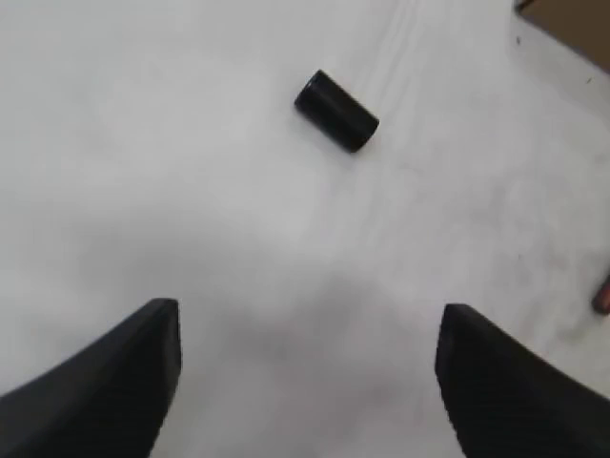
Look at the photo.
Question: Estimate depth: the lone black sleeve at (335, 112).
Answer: About 19.4 centimeters from the camera.

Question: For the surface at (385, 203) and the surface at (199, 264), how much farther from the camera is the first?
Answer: 3.1 centimeters more distance.

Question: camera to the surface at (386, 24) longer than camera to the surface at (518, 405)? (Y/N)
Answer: Y

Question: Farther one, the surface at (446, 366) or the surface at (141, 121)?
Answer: The surface at (141, 121) is the farther one.

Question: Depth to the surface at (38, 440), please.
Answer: It's about 6.0 centimeters away.

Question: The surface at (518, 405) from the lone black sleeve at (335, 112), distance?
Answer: That's roughly 13.7 centimeters.

